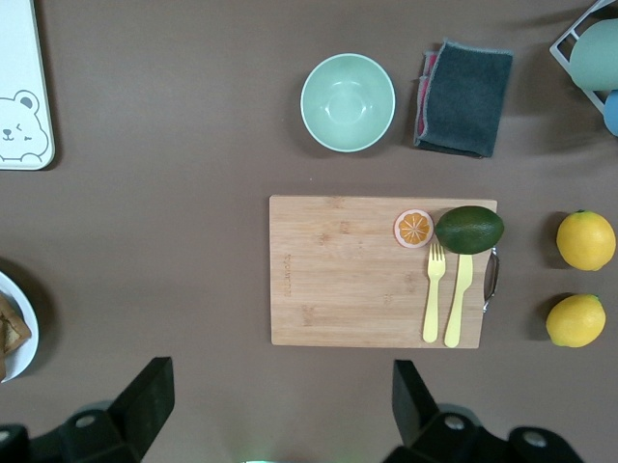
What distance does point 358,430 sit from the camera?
2.095 ft

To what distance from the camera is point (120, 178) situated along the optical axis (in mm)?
554

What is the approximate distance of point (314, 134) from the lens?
48.9cm

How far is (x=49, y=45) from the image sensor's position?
1.694ft

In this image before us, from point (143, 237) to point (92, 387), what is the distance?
0.950ft

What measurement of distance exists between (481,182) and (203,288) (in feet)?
1.477

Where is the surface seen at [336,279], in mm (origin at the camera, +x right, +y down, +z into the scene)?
(38, 70, 567)

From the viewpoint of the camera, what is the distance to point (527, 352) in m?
0.597

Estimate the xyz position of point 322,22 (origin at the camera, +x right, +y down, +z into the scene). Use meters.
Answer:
(0.014, -0.284, 0.501)

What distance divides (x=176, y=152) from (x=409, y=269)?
386mm

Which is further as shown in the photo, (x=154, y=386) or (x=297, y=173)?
(x=297, y=173)

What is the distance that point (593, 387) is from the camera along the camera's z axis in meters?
0.608

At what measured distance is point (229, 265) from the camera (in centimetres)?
58.0

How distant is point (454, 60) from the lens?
1.608ft

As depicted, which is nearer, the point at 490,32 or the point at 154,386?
the point at 154,386

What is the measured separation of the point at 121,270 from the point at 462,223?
0.512 meters

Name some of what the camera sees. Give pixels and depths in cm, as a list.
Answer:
- cutting board [338, 280]: 56.7 cm

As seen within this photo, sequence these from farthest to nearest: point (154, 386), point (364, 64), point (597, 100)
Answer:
1. point (597, 100)
2. point (364, 64)
3. point (154, 386)
